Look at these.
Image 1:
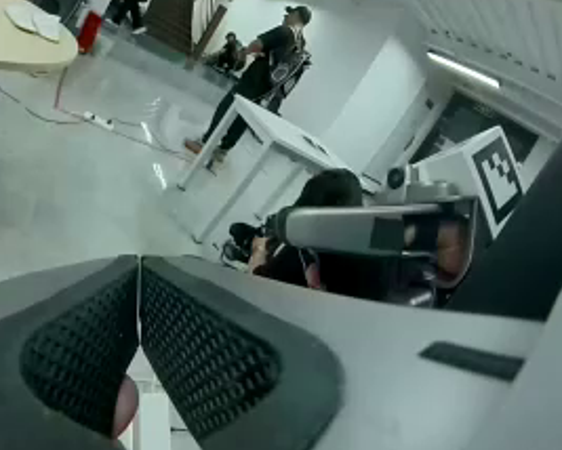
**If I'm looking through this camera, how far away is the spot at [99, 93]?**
I'd estimate 7.7 ft.

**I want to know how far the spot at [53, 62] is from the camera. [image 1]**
Approximately 2.0 ft.

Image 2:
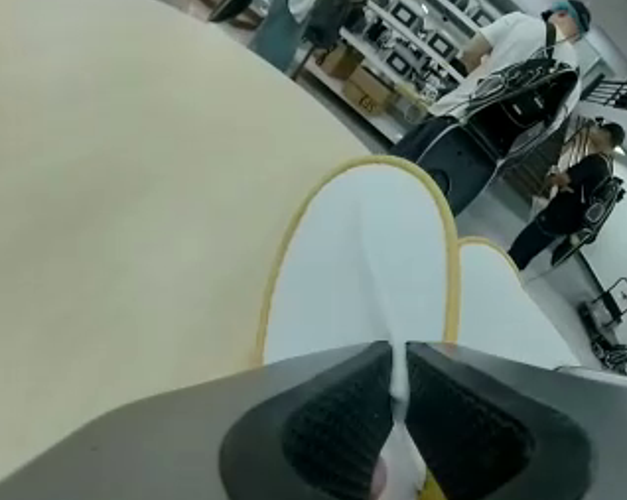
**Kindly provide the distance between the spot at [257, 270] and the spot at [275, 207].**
Estimated: 0.3 ft.

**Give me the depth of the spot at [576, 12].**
About 2.5 ft from the camera.

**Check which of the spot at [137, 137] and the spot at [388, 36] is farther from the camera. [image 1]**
The spot at [388, 36] is deeper.

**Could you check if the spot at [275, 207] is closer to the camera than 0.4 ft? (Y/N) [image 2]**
N.

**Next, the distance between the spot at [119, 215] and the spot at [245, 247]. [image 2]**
Somewhere around 0.3 ft.

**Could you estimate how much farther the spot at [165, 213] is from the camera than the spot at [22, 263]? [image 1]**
The spot at [165, 213] sits 2.9 ft further back.

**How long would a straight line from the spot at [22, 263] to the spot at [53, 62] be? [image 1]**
Around 2.6 ft, point to point.

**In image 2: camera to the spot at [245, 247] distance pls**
0.9 ft or so.

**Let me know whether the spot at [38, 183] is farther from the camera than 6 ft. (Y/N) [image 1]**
N.

